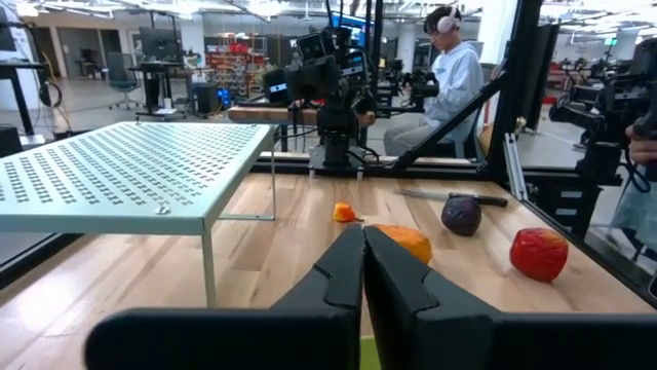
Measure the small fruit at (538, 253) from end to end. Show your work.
Real size ~ 6.3 cm
Edge pixels: (531, 277), (547, 229)
Apparent size = sqrt((547 - 531)**2 + (277 - 229)**2) = 51 px
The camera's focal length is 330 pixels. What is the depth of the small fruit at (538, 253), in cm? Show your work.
Depth = focal length * real size / apparent size = 330 * 6.3 / 51 = 40.8 cm
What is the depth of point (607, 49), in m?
3.27
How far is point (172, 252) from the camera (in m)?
0.45
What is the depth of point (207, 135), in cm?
43.3
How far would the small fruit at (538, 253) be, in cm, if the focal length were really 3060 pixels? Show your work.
Depth = focal length * real size / apparent size = 3060 * 6.3 / 51 = 378.0 cm
